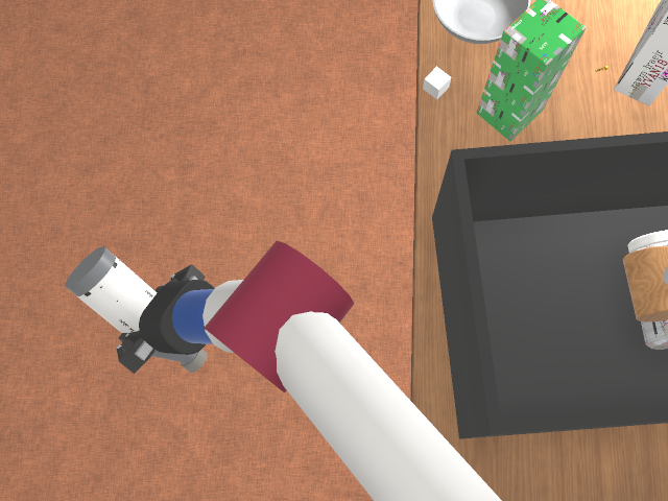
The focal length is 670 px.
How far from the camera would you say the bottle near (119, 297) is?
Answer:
It's about 71 centimeters away.
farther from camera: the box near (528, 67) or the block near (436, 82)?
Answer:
It's the block.
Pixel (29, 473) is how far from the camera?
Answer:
Looks like 165 centimeters.
